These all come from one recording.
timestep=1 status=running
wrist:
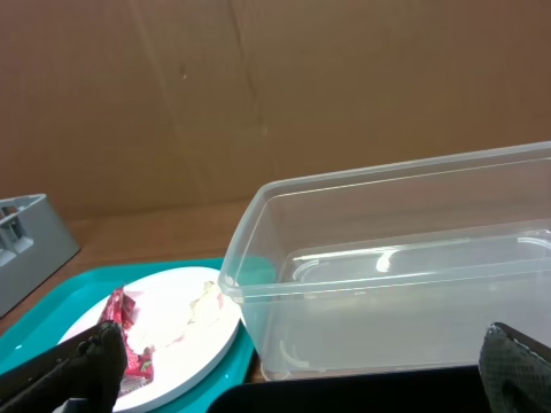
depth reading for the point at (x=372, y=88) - 54.0 centimeters
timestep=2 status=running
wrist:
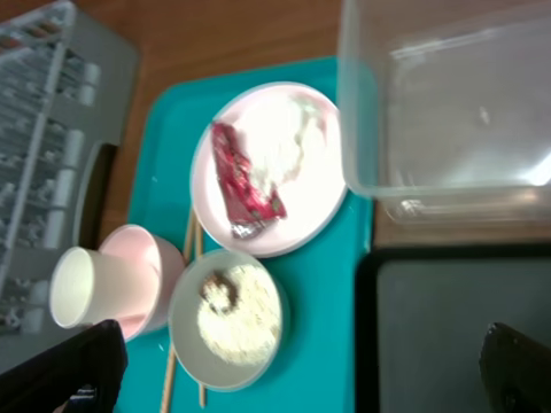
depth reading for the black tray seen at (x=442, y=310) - 29.4 centimeters
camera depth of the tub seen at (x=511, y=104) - 30.4 centimeters
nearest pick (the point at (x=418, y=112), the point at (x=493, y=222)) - the point at (x=493, y=222)
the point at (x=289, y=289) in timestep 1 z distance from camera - 24.6 centimeters
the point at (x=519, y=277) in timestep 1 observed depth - 21.2 centimeters
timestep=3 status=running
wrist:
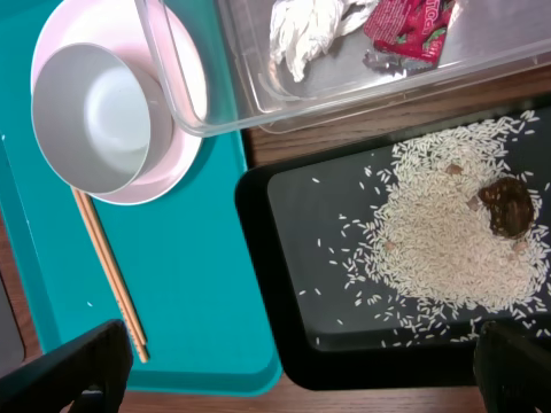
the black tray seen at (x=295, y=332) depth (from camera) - 33.1 centimeters
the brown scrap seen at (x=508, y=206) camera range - 23.4 centimeters
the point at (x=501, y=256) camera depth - 25.9 centimeters
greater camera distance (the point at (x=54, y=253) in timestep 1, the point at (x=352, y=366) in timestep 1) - the point at (x=54, y=253) in timestep 1
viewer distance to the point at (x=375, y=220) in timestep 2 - 33.8 centimeters
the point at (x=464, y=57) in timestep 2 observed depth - 33.2 centimeters
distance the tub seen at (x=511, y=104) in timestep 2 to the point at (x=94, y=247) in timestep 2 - 51.0 centimeters
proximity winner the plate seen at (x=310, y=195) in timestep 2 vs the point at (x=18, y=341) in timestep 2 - the plate seen at (x=310, y=195) in timestep 2
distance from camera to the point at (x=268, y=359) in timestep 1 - 30.0 centimeters
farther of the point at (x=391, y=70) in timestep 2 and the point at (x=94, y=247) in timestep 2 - the point at (x=94, y=247) in timestep 2
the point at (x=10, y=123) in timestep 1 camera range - 68.2 centimeters
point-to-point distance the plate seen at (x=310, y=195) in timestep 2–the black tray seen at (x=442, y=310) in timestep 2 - 15.9 centimeters
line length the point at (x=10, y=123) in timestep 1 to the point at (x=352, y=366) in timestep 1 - 71.0 centimeters
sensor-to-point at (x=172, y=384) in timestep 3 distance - 39.5 centimeters
